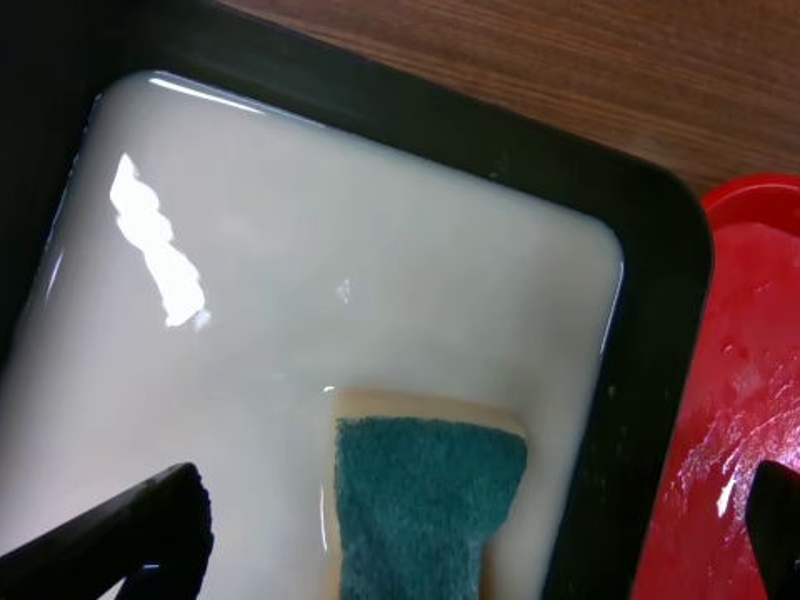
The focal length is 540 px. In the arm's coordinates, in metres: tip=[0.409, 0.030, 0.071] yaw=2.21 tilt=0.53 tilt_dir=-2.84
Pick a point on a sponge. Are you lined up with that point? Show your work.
Sponge: at (429, 450)
Spot straight below the gripper: (439, 435)
Gap right in the picture ≈ -0.003 m
Gap up in the picture ≈ -0.004 m
Picture right, in the arm's axes = (cos(yaw), sin(yaw)) = (cos(2.21), sin(2.21)) = (-0.597, 0.803)
Picture up, in the arm's axes = (-sin(yaw), cos(yaw)) = (-0.803, -0.597)
Move = gap right × picture right + gap up × picture up = -0.003 × (-0.597, 0.803) + (-0.004) × (-0.803, -0.597) = (0.005, 0.000) m
Goal = tip + move = (0.409, 0.030) + (0.005, 0.000) = (0.414, 0.030) m
Length of the move = √(0.005² + 0.000²) = 0.005 m
Lined up (within 0.02 m)? 0.005 < 0.02, so yes
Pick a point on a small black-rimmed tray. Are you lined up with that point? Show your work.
Small black-rimmed tray: at (47, 50)
Spot straight below the gripper: (439, 435)
Gap right in the picture ≈ -0.098 m
Gap up in the picture ≈ 0.096 m
Picture right, in the arm's axes = (cos(yaw), sin(yaw)) = (cos(2.21), sin(2.21)) = (-0.597, 0.803)
Picture up, in the arm's axes = (-sin(yaw), cos(yaw)) = (-0.803, -0.597)
Move = gap right × picture right + gap up × picture up = -0.098 × (-0.597, 0.803) + 0.096 × (-0.803, -0.597) = (-0.019, -0.136) m
Goal = tip + move = (0.409, 0.030) + (-0.019, -0.136) = (0.390, -0.106) m
Length of the move = √((-0.019)² + (-0.136)²) = 0.137 m
Lined up (within 0.02 m)? 0.137 ≥ 0.02, so no
